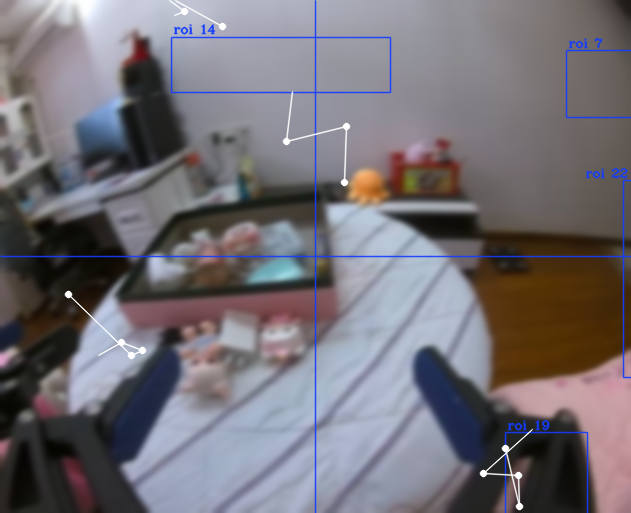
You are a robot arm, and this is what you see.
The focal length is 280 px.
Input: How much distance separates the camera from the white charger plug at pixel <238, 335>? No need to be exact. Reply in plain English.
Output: Roughly 270 millimetres from the viewpoint.
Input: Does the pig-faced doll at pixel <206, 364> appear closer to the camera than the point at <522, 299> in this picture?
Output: Yes
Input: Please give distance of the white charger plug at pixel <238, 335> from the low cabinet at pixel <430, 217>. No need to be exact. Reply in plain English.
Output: It's about 1149 millimetres.
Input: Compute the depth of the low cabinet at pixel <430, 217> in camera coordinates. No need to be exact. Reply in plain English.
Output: Looks like 1206 millimetres.
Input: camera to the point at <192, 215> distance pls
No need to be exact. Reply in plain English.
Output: Maybe 478 millimetres.
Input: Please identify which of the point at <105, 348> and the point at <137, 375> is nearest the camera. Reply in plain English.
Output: The point at <137, 375> is closest.
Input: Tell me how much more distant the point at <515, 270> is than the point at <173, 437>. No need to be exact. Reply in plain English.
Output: by 1132 millimetres
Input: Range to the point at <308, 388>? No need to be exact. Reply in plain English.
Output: Somewhere near 235 millimetres.
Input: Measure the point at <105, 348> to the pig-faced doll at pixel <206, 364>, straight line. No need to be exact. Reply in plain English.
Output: Just about 186 millimetres.
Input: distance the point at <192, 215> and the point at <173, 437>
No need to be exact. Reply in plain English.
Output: 390 millimetres
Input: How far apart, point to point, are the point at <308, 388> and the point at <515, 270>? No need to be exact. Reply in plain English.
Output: Just about 1605 millimetres.
